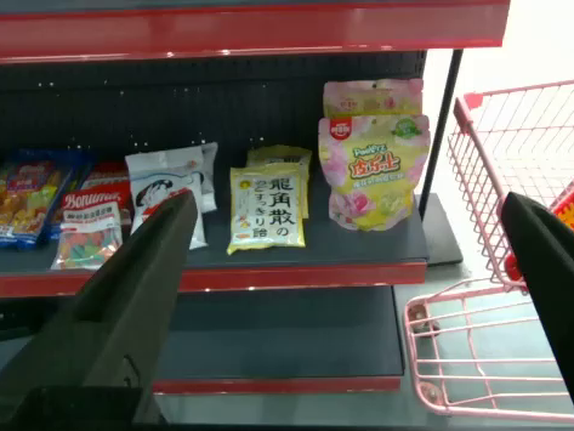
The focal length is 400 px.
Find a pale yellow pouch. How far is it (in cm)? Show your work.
Location: (267, 226)
Edges: (232, 209), (300, 206)
Span in the image = sqrt((300 - 232)^2 + (209 - 206)^2) = 68 px
True span ≈ 11.9 cm
Depth = focal length * true span / span in the image = 400 * 11.9 / 68 = 70.0 cm
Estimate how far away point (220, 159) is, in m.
0.815
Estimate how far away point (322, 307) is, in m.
1.026
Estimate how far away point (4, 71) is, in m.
0.696
